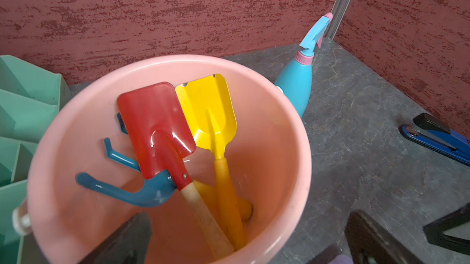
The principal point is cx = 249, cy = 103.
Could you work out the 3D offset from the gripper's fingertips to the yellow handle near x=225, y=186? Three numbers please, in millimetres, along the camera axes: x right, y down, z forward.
-29, 44, 159
